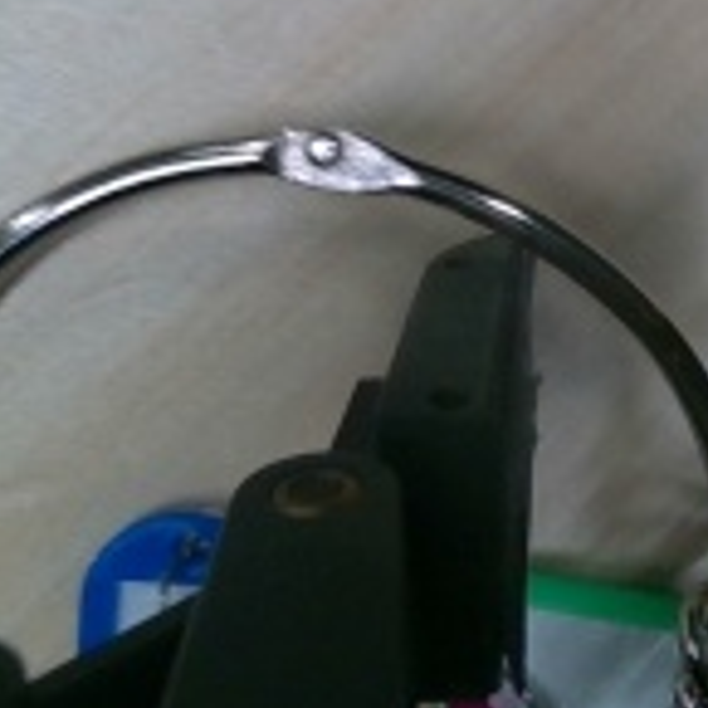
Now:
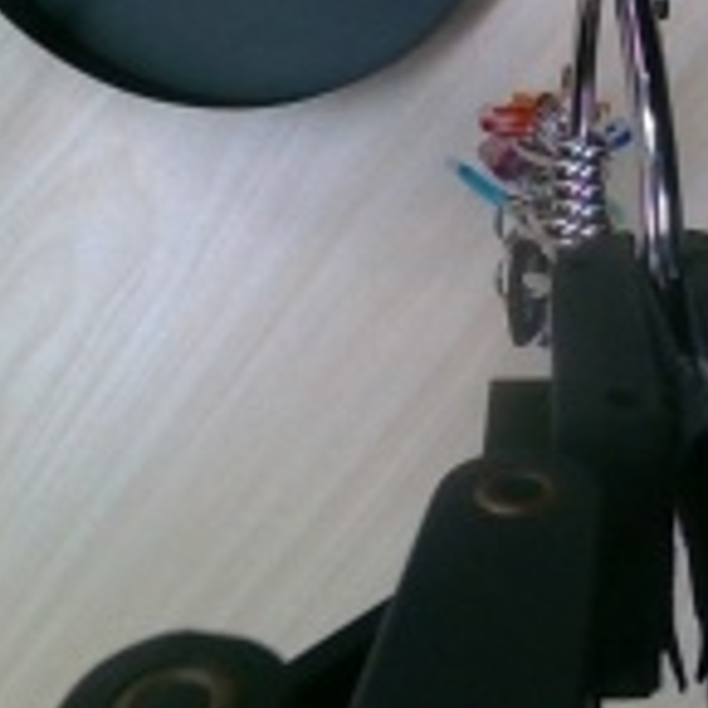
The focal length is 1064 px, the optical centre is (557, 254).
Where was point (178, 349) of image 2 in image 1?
out of view
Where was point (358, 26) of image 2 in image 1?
out of view
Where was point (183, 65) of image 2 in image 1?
out of view
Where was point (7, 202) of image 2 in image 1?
out of view
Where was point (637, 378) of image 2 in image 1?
on the gripper
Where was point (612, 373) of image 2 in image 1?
on the gripper
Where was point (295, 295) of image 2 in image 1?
out of view
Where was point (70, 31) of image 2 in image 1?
out of view
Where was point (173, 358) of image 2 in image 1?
out of view
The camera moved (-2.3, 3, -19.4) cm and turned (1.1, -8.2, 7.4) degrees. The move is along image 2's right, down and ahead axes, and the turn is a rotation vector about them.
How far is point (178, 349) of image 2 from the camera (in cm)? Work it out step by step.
Match in image 1: out of view, so can't triangulate
Estimated depth ≈ 30.8 cm
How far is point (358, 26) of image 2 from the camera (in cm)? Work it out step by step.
Match in image 1: out of view, so can't triangulate
Estimated depth ≈ 29.5 cm
